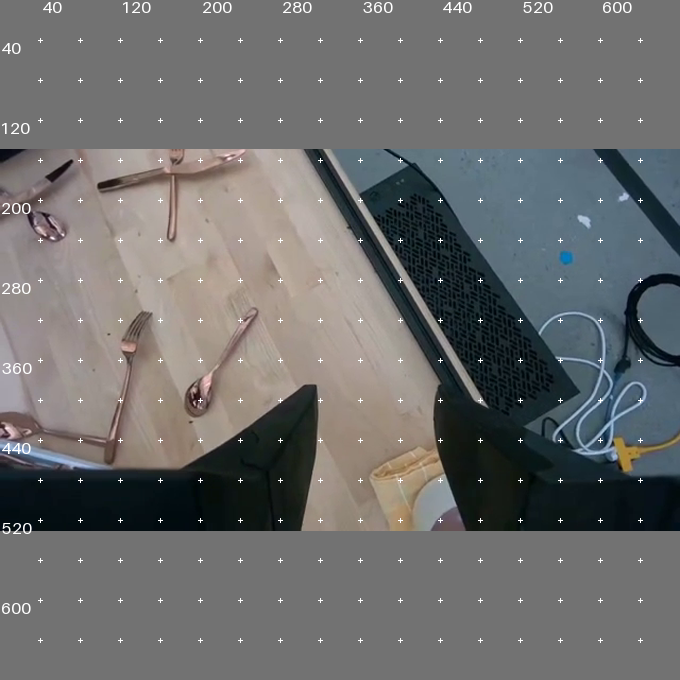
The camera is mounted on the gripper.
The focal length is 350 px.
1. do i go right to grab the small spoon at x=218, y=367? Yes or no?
No.
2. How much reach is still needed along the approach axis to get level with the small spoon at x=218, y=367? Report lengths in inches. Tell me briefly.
The small spoon at x=218, y=367 is 12.2 inches ahead.
